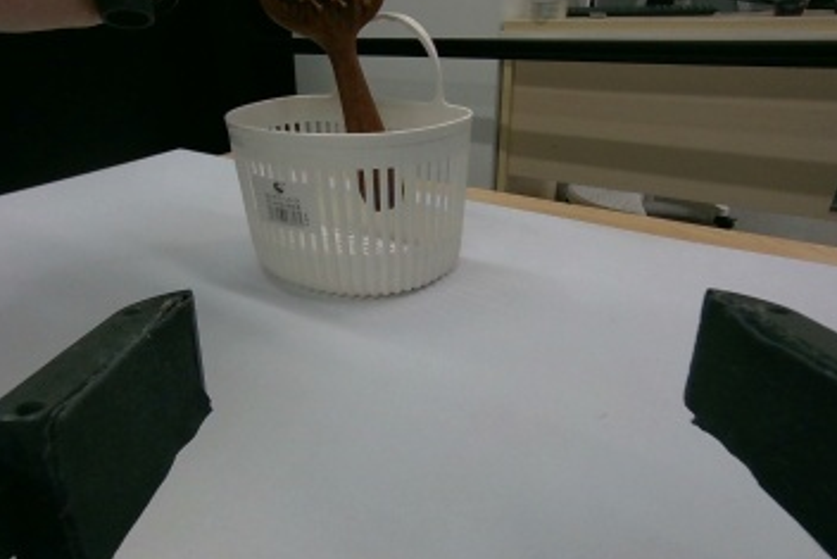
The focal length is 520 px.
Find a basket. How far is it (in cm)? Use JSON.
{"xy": [355, 217], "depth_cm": 28.9}
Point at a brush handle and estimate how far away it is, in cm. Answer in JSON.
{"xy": [357, 91], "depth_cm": 32.4}
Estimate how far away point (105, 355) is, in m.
0.067
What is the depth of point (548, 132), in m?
1.442
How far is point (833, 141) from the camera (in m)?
1.106
